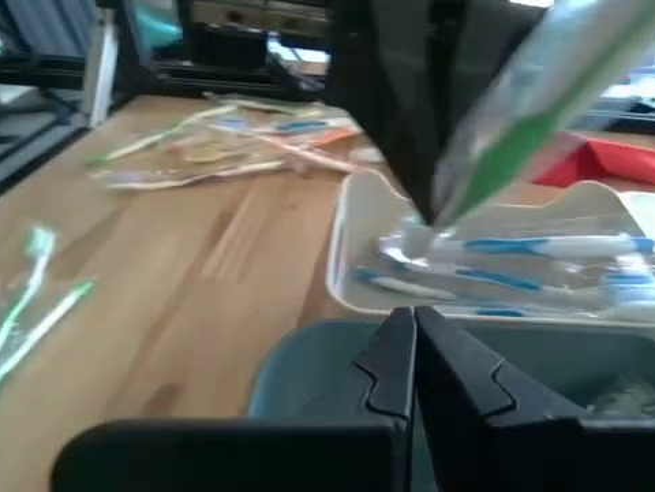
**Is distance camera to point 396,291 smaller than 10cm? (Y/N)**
N

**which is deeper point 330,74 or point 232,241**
point 232,241

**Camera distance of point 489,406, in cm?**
~5.8cm

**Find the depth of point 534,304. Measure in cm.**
~25.7cm

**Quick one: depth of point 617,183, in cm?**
~43.9cm

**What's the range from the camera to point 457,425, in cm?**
~6.6cm

